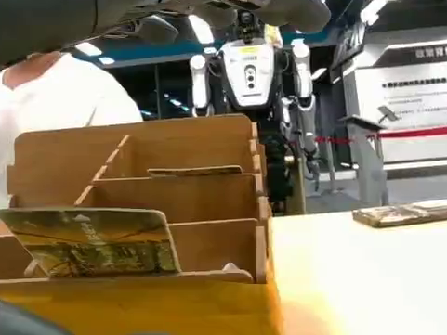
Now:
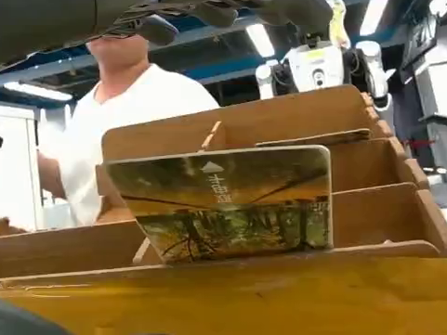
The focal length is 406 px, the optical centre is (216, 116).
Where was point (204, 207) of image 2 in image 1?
[79, 241]
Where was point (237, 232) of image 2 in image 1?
[107, 258]
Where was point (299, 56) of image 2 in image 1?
[234, 50]
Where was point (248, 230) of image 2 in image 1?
[115, 257]
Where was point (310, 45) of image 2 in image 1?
[245, 41]
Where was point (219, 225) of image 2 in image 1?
[92, 254]
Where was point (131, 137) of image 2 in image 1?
[43, 144]
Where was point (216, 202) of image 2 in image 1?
[88, 239]
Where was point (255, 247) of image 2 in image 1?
[121, 269]
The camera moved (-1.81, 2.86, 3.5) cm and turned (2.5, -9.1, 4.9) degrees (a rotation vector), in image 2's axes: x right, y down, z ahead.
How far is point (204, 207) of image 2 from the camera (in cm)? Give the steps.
In image 1: (79, 241)
Lens distortion: small
Without the rotation = (79, 241) rotated by (-2.5, 9.1, -4.9) degrees = (158, 264)
Disparity in y = 264 - 207 = 57 px
Pixels from centre = 264 - 116 = 148 px
Depth = (focal length * move down - pixels from centre * move ahead) / disparity = (406 * 2.86 - 148 * 3.5) / 57 = (1161.16 - 518) / 57 = 643.16 / 57 = 11.3 cm
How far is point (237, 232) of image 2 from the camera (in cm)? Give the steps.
In image 1: (107, 258)
Lens distortion: small
Without the rotation = (107, 258) rotated by (-2.5, 9.1, -4.9) degrees = (186, 280)
Disparity in x = 186 - 237 = -51 px
Pixels from centre = 186 - 216 = -30 px
Depth = (focal length * move right - pixels from centre * move ahead) / disparity = (406 * (-1.81) - (-30) * 3.5) / (-51) = (-734.86 - (-105)) / (-51) = -629.86 / (-51) = 12.4 cm
